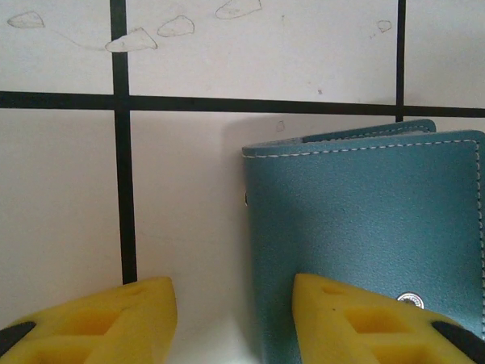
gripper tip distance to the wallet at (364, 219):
44 millimetres
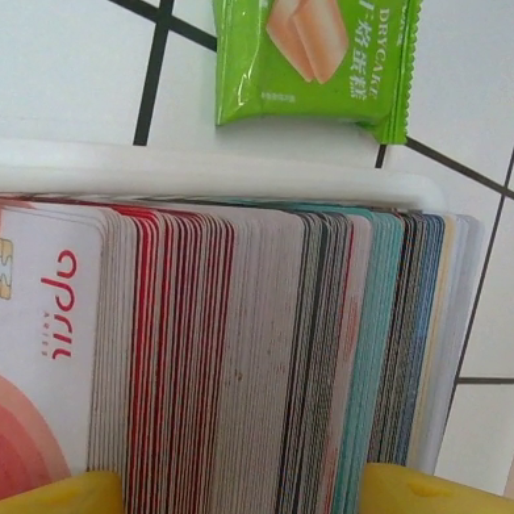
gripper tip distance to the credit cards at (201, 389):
20 millimetres
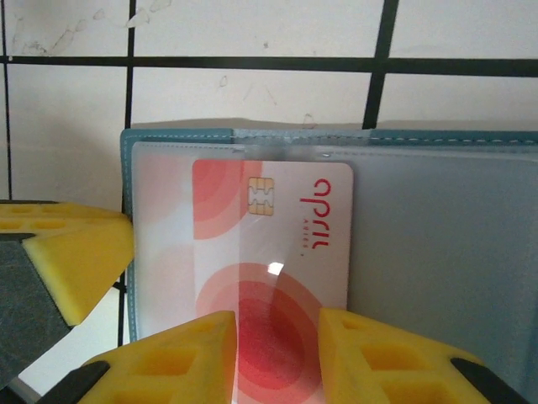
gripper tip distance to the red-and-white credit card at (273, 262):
19 millimetres
